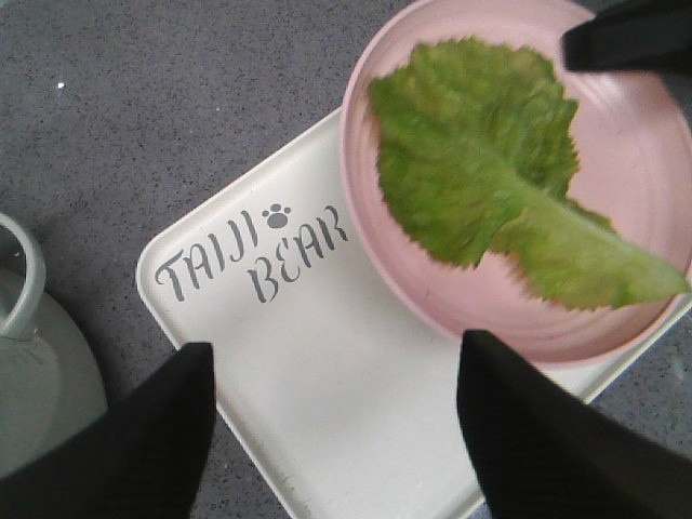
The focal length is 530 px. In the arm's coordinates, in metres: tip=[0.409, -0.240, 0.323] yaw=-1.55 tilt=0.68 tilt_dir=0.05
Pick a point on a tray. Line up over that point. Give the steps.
Tray: pixel (337, 384)
Going straight down, the gripper lands at: (336, 392)
Gap right in the image ≈ 0.001 m
Gap up in the image ≈ 0.005 m
Image right, in the arm's axes = (cos(yaw), sin(yaw)) = (cos(-1.55), sin(-1.55)) = (0.021, -1.000)
Image up, in the arm's axes = (-sin(yaw), cos(yaw)) = (1.000, 0.021)
Move = gap right × image right + gap up × image up = 0.001 × (0.021, -1.000) + 0.005 × (1.000, 0.021) = (0.005, -0.001) m
Goal = tip + move = (0.409, -0.240) + (0.005, -0.001) = (0.414, -0.241) m
Distance to move = √(0.005² + (-0.001)²) = 0.005 m
Lined up before the move (within 0.02 m)? 0.005 < 0.02, so yes
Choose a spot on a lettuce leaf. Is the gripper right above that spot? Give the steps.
Lettuce leaf: pixel (479, 161)
Going straight down, the gripper lands at: (336, 392)
Gap right in the image ≈ 0.070 m
Gap up in the image ≈ 0.108 m
Image right, in the arm's axes = (cos(yaw), sin(yaw)) = (cos(-1.55), sin(-1.55)) = (0.021, -1.000)
Image up, in the arm's axes = (-sin(yaw), cos(yaw)) = (1.000, 0.021)
Move = gap right × image right + gap up × image up = 0.070 × (0.021, -1.000) + 0.108 × (1.000, 0.021) = (0.109, -0.068) m
Goal = tip + move = (0.409, -0.240) + (0.109, -0.068) = (0.518, -0.308) m
Distance to move = √(0.109² + (-0.068)²) = 0.128 m
Lined up (within 0.02 m)? 0.128 ≥ 0.02, so no
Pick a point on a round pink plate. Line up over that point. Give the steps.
Round pink plate: pixel (630, 132)
Going straight down, the gripper lands at: (336, 392)
Gap right in the image ≈ 0.166 m
Gap up in the image ≈ 0.140 m
Image right, in the arm's axes = (cos(yaw), sin(yaw)) = (cos(-1.55), sin(-1.55)) = (0.021, -1.000)
Image up, in the arm's axes = (-sin(yaw), cos(yaw)) = (1.000, 0.021)
Move = gap right × image right + gap up × image up = 0.166 × (0.021, -1.000) + 0.140 × (1.000, 0.021) = (0.143, -0.163) m
Goal = tip + move = (0.409, -0.240) + (0.143, -0.163) = (0.552, -0.403) m
Distance to move = √(0.143² + (-0.163)²) = 0.217 m
Lined up before the move (within 0.02 m)? 0.217 ≥ 0.02, so no
